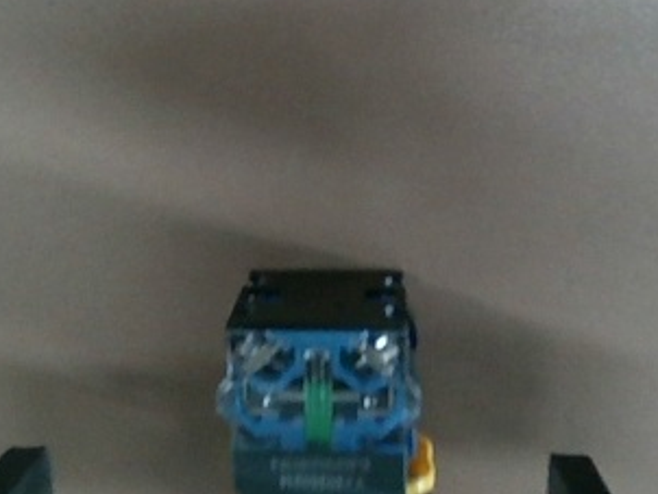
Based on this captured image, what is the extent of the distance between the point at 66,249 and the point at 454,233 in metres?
0.080

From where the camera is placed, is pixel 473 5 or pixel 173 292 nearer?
pixel 473 5

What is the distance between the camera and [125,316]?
182 millimetres

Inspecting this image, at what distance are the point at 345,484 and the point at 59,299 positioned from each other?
0.233ft

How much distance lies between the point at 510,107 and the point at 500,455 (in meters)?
0.078

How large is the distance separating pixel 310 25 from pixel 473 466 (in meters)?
0.103

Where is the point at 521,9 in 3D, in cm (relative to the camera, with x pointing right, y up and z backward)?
(3.6, 4.5, -15.5)

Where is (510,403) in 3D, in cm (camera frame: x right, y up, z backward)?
(4.0, -3.4, -18.5)

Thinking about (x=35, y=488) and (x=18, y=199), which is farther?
(x=18, y=199)

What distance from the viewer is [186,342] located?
184mm

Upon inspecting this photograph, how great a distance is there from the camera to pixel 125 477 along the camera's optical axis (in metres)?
0.196

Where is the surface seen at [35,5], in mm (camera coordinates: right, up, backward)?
(-56, 46, -159)

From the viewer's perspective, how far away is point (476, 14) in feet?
0.510

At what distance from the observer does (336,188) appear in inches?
6.67

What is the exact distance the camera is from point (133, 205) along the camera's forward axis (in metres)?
0.173

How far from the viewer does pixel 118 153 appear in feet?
0.554

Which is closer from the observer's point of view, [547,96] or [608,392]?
[547,96]

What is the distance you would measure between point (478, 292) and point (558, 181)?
1.13 inches

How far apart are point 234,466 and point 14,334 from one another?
5.9 cm

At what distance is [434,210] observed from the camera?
0.558ft

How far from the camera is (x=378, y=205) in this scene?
170 mm
